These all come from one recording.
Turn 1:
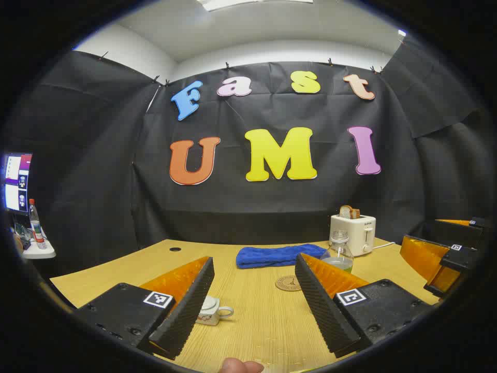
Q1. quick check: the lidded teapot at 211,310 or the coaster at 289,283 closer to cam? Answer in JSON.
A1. {"estimate": "lidded teapot"}

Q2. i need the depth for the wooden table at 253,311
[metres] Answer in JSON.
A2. {"estimate_m": 0.247}

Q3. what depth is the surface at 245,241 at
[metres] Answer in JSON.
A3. {"estimate_m": 0.741}

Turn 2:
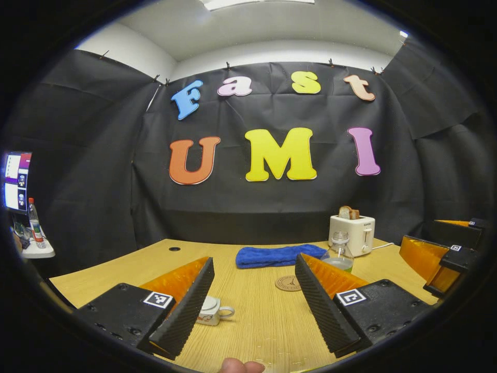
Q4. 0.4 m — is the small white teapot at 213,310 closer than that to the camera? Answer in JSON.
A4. {"estimate": true}

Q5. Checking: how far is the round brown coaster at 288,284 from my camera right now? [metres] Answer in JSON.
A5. {"estimate_m": 0.354}

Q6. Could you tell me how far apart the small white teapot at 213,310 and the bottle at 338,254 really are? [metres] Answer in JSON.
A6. {"estimate_m": 0.235}

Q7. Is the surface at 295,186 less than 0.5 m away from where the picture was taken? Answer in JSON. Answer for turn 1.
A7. {"estimate": false}

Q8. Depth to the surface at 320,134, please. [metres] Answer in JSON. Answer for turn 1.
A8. {"estimate_m": 0.750}

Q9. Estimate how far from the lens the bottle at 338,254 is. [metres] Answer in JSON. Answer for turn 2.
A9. {"estimate_m": 0.212}

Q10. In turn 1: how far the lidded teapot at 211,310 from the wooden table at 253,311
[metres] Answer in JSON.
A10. {"estimate_m": 0.100}

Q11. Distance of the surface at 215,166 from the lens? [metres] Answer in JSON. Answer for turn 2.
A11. {"estimate_m": 0.828}

